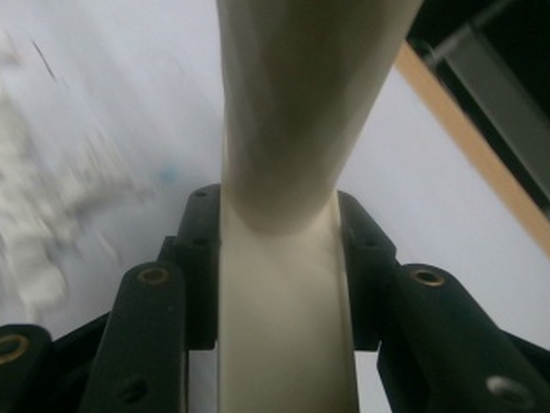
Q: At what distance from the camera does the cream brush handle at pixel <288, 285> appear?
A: About 8.2 cm from the camera.
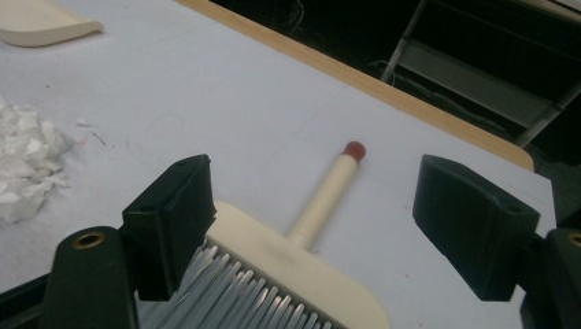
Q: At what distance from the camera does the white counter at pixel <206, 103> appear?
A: About 33.4 cm from the camera.
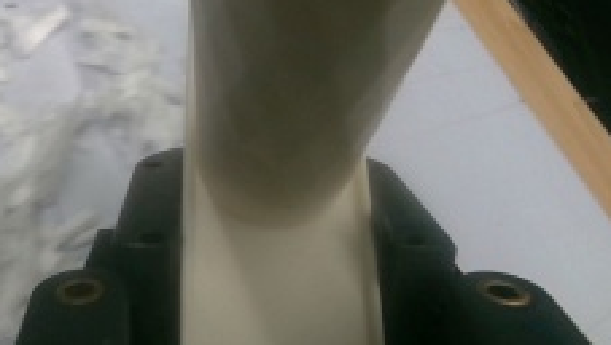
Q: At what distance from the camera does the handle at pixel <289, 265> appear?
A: About 8.5 cm from the camera.
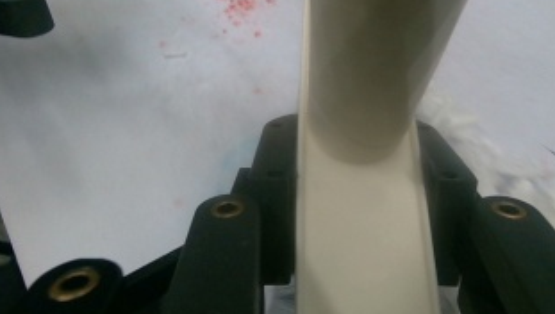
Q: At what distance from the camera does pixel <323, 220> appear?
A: About 8.0 cm from the camera.
